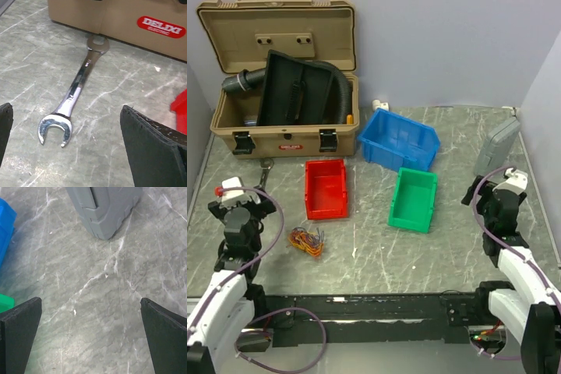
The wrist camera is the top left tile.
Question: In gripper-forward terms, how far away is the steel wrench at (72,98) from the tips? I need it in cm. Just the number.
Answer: 8.7

